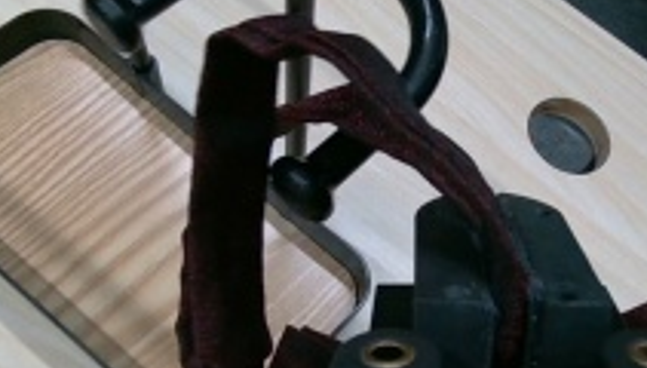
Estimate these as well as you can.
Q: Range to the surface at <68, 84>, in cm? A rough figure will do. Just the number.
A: 33
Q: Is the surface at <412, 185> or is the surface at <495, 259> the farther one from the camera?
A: surface at <412, 185>
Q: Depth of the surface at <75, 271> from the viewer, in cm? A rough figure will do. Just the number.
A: 29
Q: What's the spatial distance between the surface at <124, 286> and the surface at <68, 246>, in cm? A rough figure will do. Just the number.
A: 3
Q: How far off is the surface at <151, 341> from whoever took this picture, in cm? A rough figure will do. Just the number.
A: 28
